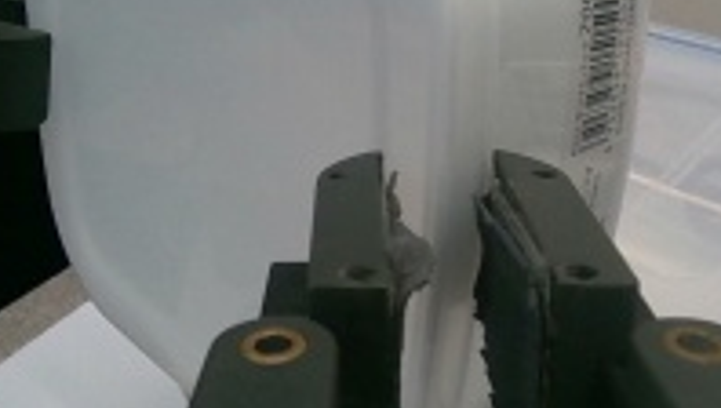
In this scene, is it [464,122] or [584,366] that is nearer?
[584,366]

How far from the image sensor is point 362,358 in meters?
0.076

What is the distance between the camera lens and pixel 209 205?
0.574ft

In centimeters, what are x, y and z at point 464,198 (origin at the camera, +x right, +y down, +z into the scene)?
(1.4, -0.1, 10.8)

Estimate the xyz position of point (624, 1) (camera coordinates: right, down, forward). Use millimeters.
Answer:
(45, -35, 134)

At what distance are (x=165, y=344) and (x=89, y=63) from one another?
0.071 meters

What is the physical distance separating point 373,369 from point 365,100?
0.172ft

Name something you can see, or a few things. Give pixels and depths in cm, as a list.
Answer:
- barcode label (606,67): 13.7 cm

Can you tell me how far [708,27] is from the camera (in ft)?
5.616

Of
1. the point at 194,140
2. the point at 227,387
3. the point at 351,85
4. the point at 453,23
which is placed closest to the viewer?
the point at 227,387

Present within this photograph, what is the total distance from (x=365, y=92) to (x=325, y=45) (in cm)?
1.2

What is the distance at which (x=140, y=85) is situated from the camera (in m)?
0.175

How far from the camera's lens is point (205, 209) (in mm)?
176

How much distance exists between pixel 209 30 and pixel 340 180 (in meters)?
0.065

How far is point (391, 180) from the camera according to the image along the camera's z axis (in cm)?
11.5

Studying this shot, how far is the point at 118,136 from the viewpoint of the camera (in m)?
0.188

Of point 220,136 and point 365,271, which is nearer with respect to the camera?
point 365,271

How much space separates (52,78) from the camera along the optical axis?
0.195 metres
